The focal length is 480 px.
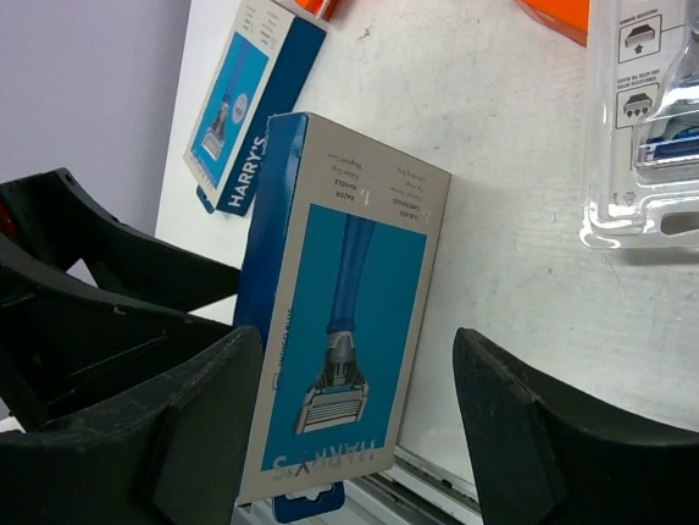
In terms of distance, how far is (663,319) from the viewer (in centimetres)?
19.9

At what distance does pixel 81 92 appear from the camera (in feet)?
2.103

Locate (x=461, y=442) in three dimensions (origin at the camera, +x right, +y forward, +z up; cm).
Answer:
(6.3, 26.7, -10.1)

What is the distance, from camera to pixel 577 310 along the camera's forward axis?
22.7cm

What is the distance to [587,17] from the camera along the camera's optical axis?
21.6 centimetres

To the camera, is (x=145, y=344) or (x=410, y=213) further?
(x=410, y=213)

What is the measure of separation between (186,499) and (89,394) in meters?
0.124

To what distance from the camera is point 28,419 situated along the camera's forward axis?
0.570ft

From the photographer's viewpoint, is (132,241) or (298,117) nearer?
(298,117)

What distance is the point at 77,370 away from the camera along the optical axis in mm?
188

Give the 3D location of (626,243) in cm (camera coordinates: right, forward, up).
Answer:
(11.2, 19.2, 0.8)

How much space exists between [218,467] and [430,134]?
10.03 inches

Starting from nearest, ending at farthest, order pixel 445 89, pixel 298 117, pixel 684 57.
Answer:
pixel 684 57
pixel 298 117
pixel 445 89

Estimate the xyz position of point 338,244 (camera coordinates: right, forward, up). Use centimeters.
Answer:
(-0.6, 25.0, 0.9)

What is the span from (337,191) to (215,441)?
0.161m

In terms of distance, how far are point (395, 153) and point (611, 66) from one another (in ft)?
0.361

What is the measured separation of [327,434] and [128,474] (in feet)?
0.676

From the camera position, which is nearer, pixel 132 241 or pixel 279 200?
pixel 279 200

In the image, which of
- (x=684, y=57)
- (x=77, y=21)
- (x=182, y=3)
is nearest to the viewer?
(x=684, y=57)

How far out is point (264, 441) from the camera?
236 mm

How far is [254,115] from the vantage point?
427 millimetres

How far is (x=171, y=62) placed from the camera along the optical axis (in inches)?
27.95

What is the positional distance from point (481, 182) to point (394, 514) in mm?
212
